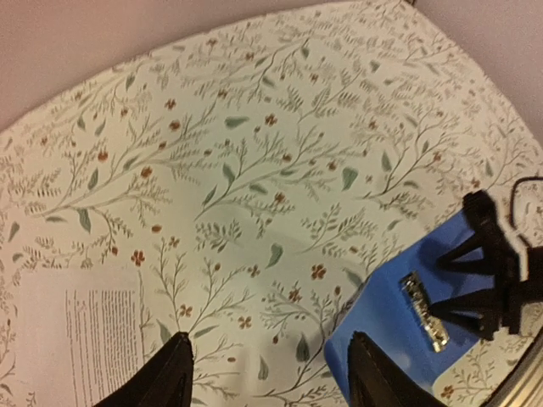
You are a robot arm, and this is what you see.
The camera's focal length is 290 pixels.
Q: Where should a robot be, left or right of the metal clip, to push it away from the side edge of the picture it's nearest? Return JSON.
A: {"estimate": "right"}
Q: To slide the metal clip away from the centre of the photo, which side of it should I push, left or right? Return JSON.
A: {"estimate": "left"}
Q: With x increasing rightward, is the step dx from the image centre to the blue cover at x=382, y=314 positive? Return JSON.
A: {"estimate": "yes"}
